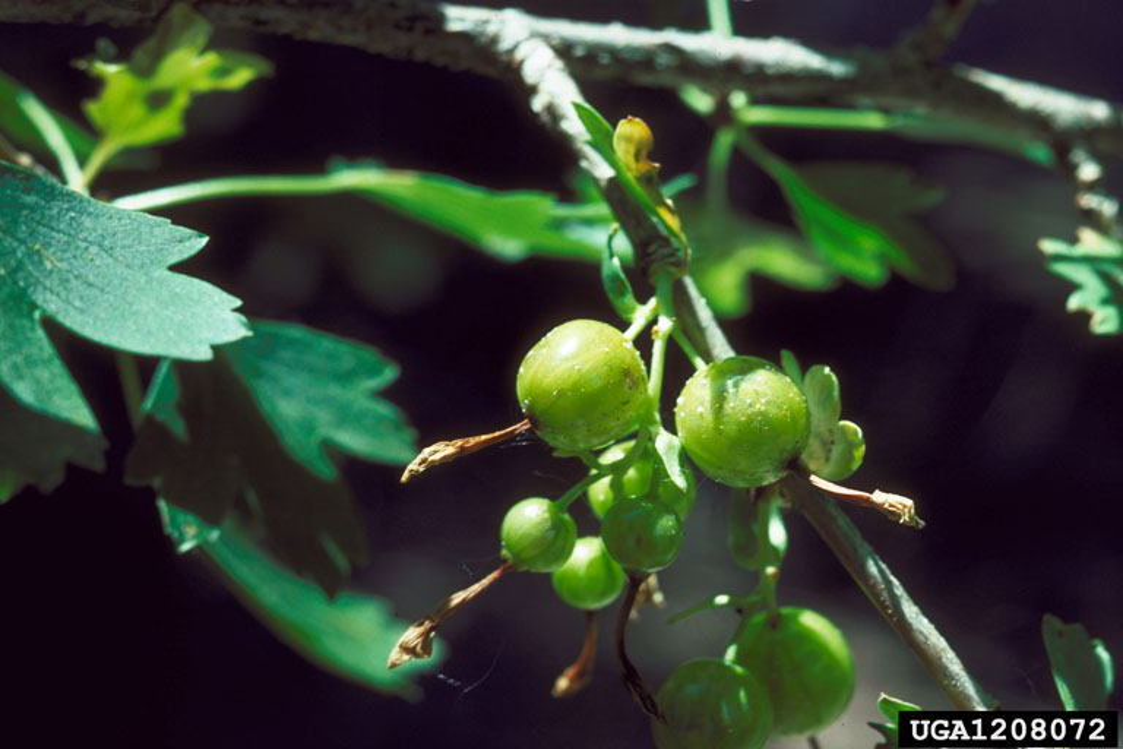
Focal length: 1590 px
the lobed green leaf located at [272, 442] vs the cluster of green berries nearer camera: cluster of green berries
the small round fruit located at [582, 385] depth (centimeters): 8.7
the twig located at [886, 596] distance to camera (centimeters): 8.7
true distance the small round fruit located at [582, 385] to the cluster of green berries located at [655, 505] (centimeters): 0.8
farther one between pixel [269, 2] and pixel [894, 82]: pixel [894, 82]
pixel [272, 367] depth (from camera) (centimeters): 13.4
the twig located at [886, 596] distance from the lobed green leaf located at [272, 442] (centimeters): 6.0
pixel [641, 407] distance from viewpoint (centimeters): 9.0
